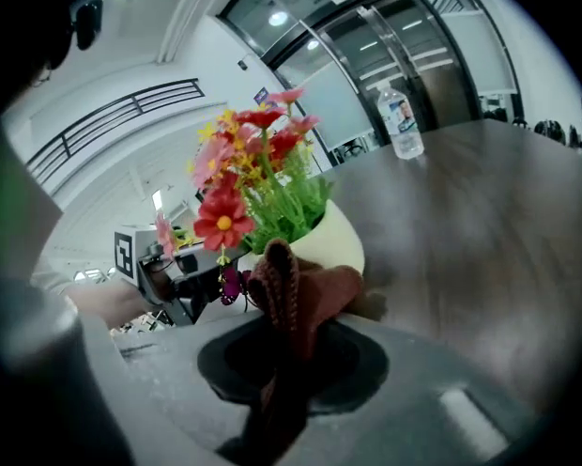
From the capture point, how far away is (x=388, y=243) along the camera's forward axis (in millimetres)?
151

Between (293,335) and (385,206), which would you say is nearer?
(293,335)

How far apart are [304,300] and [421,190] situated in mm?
252

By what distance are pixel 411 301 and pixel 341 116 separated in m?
2.529

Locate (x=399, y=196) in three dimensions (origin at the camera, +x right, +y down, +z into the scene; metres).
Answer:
(0.181, -0.062, 0.199)

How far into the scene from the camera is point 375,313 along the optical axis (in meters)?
0.105

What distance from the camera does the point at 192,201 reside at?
17.321 ft

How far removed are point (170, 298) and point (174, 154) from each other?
357.7 centimetres

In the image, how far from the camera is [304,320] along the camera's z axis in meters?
0.072

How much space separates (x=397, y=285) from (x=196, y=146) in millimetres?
4057

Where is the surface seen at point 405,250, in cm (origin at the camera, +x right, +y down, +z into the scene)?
(12.6, 1.9, 12.9)

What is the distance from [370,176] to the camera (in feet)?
1.055

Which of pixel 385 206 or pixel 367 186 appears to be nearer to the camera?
pixel 385 206

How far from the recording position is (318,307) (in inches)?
2.83

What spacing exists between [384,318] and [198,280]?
0.213 m

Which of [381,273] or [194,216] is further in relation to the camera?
[194,216]

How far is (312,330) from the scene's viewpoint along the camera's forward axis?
0.071m

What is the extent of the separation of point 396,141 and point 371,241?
0.283m

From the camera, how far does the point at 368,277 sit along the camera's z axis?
13.6 centimetres

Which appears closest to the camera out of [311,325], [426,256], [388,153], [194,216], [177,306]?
[311,325]

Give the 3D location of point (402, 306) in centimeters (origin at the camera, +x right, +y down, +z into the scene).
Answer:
(9.4, 6.3, 9.3)

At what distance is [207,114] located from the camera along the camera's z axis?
1.784 m

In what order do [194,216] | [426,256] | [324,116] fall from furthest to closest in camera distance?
[194,216]
[324,116]
[426,256]
